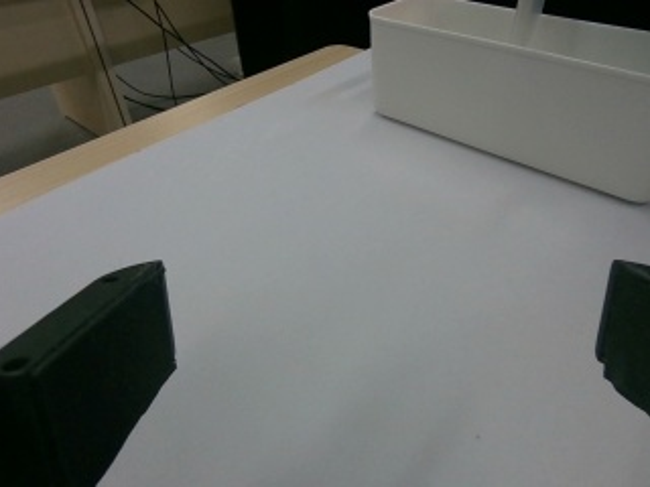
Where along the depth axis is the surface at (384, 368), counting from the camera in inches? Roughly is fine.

around 9 in

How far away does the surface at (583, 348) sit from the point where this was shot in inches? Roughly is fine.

around 9 in

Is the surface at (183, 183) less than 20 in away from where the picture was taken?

yes

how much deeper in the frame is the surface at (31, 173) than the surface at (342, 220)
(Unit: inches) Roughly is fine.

around 4 in

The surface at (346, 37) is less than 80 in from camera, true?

yes

